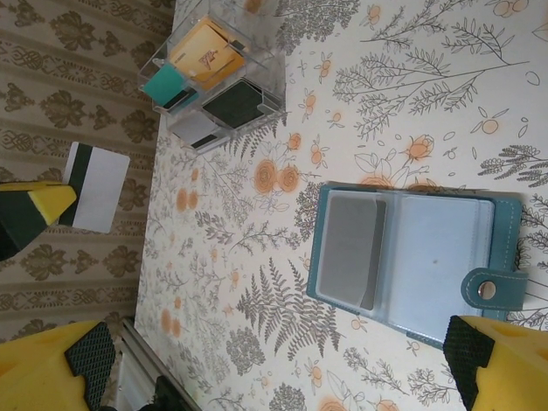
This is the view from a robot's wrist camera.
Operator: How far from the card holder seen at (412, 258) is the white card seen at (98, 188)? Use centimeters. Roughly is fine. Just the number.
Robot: 30
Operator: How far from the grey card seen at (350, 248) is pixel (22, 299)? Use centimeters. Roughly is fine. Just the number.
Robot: 63
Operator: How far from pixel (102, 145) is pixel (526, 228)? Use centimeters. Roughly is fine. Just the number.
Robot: 68
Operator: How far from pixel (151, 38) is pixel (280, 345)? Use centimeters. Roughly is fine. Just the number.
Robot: 65
